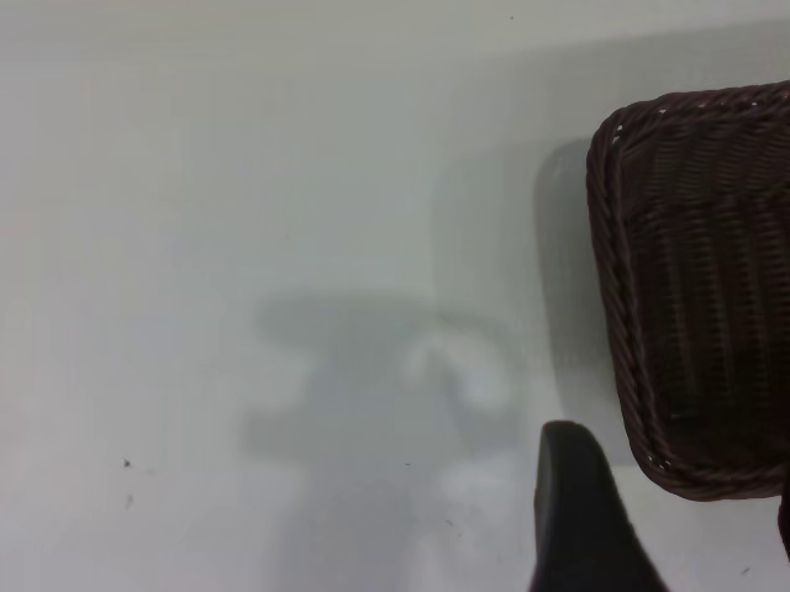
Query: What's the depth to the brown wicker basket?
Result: 18.0 inches.
